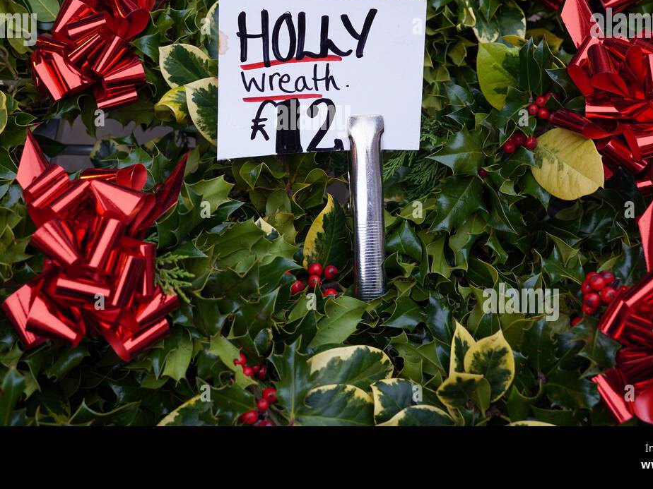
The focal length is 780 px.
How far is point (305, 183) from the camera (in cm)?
58.9
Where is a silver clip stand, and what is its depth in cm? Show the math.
Location: (367, 204)
Edges: (364, 114), (369, 300)
Span in the image = √((369 - 364)² + (300 - 114)²) = 186 px
True span ≈ 13.4 cm
Distance = focal length × true span / span in the image = 780 × 13.4 / 186 = 56.2 cm
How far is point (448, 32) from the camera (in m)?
0.619
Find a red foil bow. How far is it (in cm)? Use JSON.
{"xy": [639, 108], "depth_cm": 55.1}
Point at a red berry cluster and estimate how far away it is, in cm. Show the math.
Location: (265, 394)
Edges: (244, 353), (263, 425)
Span in the image = √((263 - 244)² + (425 - 353)²) = 74 px
True span ≈ 4.8 cm
Distance = focal length × true span / span in the image = 780 × 4.8 / 74 = 50.6 cm
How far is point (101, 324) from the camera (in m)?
0.494
